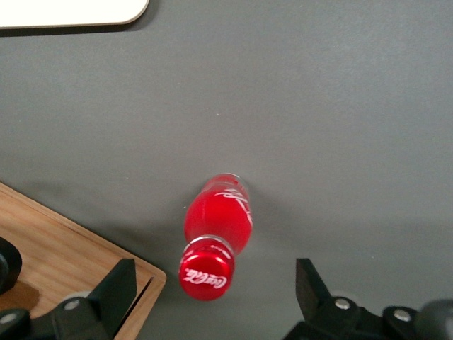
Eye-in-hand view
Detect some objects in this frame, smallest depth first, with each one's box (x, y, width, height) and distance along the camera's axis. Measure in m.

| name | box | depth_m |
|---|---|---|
| red Coca-Cola bottle | [179, 174, 73, 126] | 0.187 |
| wooden board | [0, 183, 166, 157] | 0.269 |

